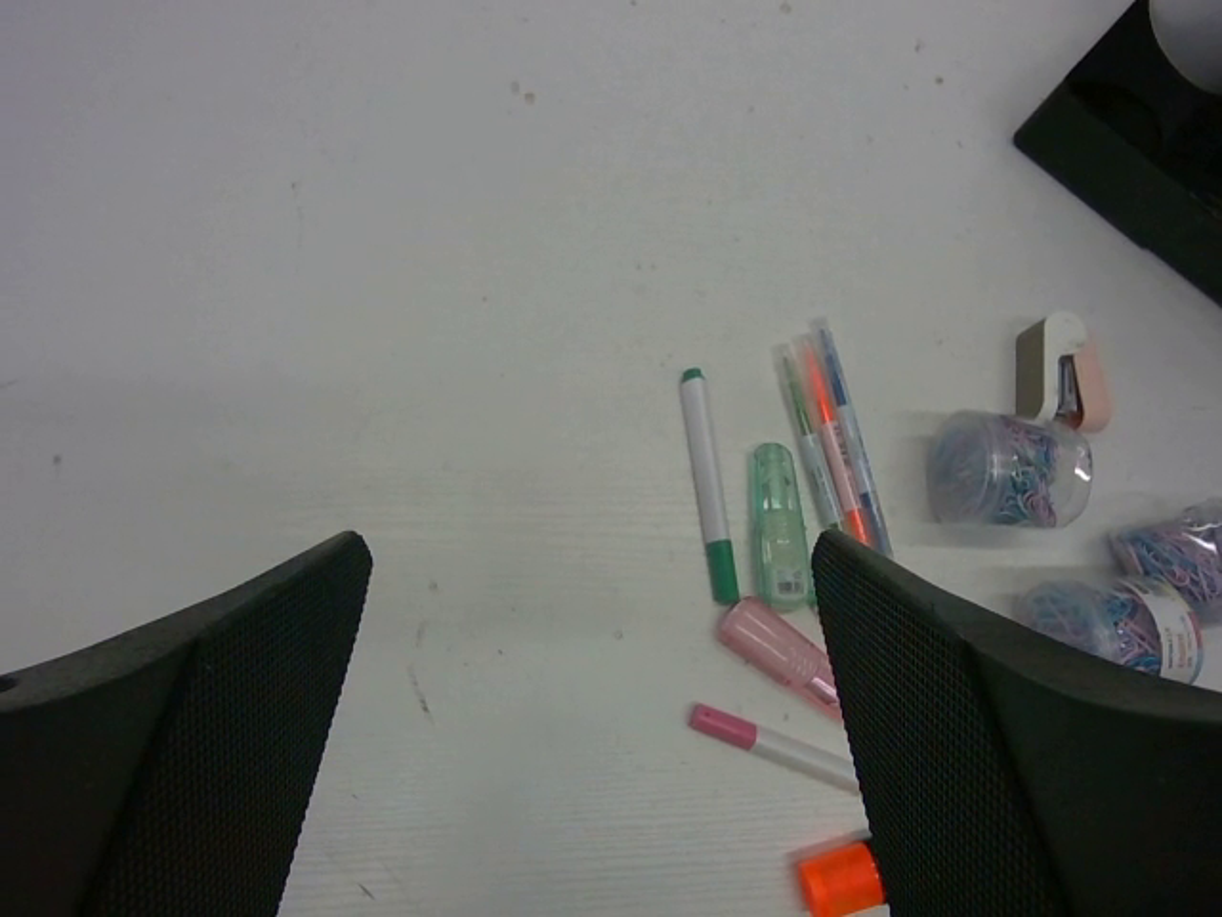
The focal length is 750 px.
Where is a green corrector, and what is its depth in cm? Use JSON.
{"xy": [774, 547], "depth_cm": 36.9}
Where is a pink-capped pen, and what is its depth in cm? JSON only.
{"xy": [774, 742], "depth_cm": 34.9}
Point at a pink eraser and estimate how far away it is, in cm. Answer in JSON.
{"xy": [1064, 369], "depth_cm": 40.1}
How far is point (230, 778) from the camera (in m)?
0.101
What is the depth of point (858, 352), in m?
0.414
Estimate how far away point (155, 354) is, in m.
0.374
